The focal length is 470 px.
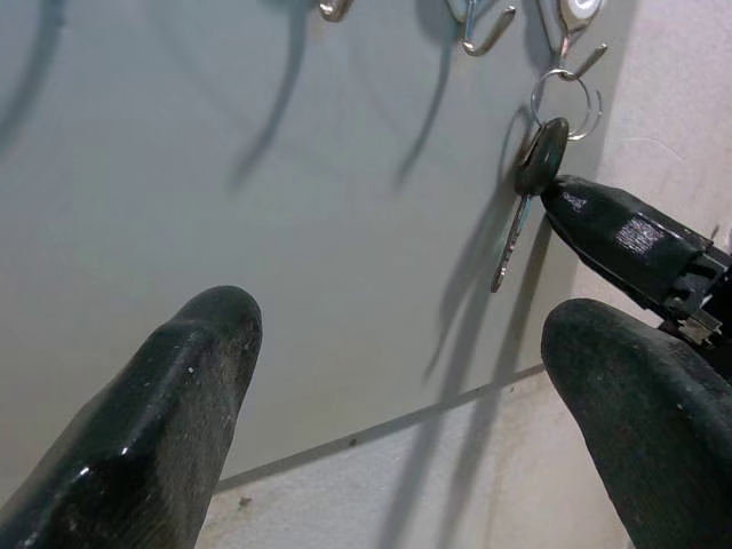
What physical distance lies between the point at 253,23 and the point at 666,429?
140mm

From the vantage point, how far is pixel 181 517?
6.6 centimetres

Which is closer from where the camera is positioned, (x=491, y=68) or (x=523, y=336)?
(x=491, y=68)

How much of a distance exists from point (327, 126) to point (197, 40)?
0.048 meters

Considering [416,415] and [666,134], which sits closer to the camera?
[416,415]

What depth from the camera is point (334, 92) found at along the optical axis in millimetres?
157

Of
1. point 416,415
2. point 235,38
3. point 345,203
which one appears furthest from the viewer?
point 416,415

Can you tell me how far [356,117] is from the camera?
0.539 ft

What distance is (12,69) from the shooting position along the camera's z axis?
4.27 inches

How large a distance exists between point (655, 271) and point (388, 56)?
0.458 feet

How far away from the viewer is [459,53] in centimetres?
18.2

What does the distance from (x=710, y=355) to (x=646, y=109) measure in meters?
0.186

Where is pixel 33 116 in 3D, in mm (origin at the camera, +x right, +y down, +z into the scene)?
(-83, -39, 113)

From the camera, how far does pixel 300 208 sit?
16.2 centimetres

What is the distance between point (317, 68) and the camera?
0.494ft

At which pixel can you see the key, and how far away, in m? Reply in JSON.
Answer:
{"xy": [538, 160], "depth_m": 0.208}

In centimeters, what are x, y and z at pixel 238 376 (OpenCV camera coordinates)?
(-2.5, 2.0, 8.8)

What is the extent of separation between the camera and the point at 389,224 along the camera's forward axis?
0.616 feet
